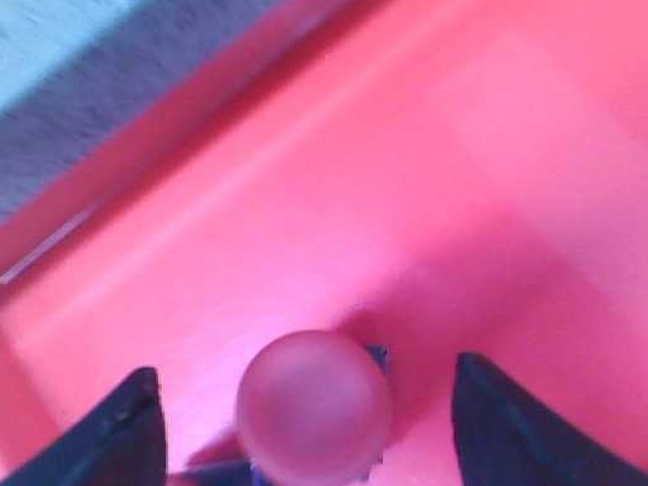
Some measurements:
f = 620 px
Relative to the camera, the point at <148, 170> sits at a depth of 23.8 centimeters.
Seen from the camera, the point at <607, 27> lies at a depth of 23.4 centimeters.
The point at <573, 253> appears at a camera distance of 21.8 centimeters.
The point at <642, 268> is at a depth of 21.3 centimeters.
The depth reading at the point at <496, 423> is 9.4 centimeters.
